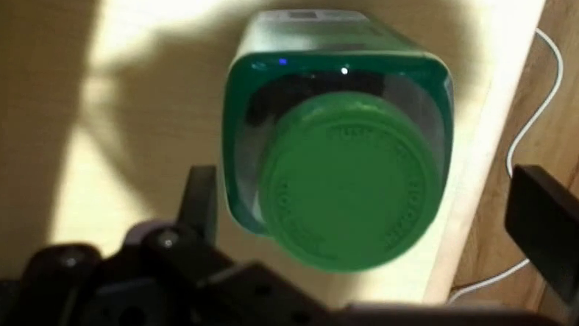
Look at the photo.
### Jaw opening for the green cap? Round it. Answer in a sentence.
The width of the green cap is 6 centimetres.

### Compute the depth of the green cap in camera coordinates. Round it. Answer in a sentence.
Measured from the camera, the green cap is 17 centimetres away.

